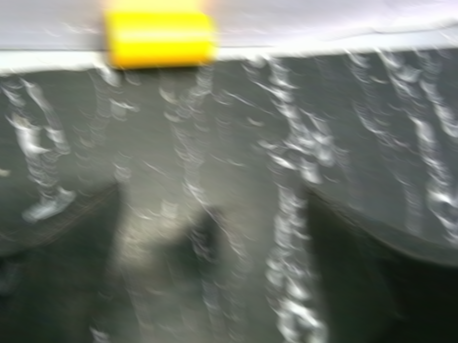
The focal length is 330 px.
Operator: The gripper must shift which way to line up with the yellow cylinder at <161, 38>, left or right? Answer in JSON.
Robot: {"result": "left"}
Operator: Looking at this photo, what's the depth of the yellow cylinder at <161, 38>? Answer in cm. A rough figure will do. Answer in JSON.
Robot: {"result_cm": 18}
